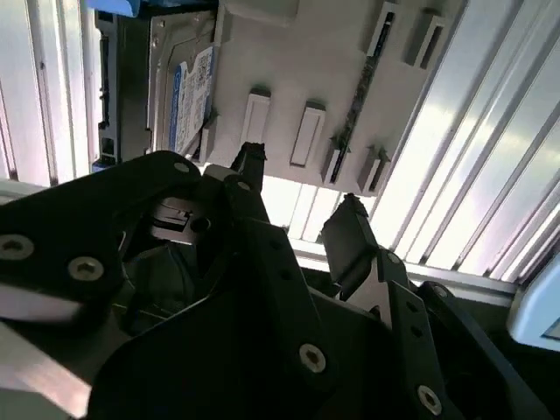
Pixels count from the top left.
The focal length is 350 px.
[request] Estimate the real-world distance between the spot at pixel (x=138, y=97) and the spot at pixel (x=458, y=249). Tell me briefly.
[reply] roughly 14.0 inches
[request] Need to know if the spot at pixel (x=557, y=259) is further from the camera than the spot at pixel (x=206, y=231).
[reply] yep
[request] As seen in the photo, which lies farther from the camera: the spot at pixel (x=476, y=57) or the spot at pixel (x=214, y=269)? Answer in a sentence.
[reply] That would be the spot at pixel (x=476, y=57).
